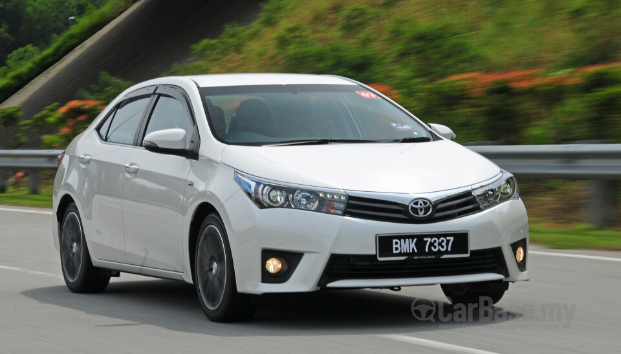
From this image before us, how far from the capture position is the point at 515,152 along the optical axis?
11.5 m

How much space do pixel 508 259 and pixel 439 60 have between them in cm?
1376

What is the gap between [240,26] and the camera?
31.5 meters

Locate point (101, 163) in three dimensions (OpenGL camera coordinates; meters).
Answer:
(-1.55, 0.10, -7.74)

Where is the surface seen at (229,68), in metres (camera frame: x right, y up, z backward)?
(-2.19, 2.93, -28.25)

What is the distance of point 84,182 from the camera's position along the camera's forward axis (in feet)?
26.1

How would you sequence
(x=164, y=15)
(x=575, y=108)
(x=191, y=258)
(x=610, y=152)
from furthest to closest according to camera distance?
(x=164, y=15) → (x=575, y=108) → (x=610, y=152) → (x=191, y=258)

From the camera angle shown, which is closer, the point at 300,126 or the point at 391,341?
the point at 391,341

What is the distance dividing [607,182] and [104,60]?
24.7 metres

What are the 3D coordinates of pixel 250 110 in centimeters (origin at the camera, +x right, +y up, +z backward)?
(-39, 43, -680)

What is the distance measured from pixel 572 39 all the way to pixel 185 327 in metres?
13.7

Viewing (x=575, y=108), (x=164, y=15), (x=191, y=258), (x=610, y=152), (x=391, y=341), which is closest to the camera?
(x=391, y=341)

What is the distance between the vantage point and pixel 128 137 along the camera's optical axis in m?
7.68

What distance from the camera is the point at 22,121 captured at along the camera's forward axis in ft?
89.0

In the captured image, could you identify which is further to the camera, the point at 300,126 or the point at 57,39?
the point at 57,39

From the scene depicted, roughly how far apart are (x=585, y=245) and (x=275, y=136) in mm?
4363

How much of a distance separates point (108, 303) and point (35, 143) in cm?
1927

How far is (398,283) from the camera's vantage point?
5695 millimetres

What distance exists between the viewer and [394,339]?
5488 millimetres

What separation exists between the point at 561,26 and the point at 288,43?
8777mm

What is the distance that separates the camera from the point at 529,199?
515 inches

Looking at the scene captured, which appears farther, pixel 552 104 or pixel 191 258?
pixel 552 104

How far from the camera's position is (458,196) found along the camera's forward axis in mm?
5766
